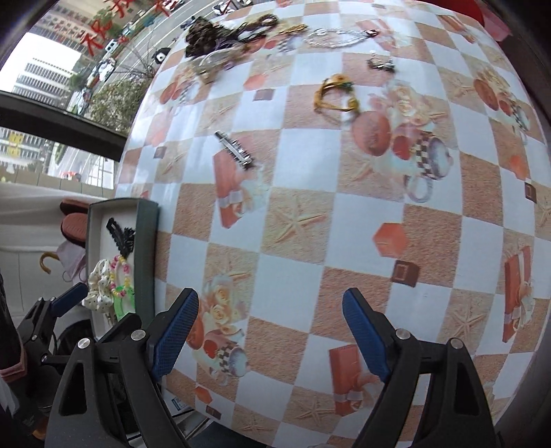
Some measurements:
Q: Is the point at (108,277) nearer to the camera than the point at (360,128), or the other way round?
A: the point at (360,128)
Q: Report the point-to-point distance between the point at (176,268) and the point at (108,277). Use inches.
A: roughly 6.9 inches
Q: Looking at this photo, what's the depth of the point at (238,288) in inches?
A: roughly 8.5 inches
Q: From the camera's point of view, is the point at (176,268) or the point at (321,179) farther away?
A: the point at (176,268)
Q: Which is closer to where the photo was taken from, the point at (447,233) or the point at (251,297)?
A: the point at (447,233)
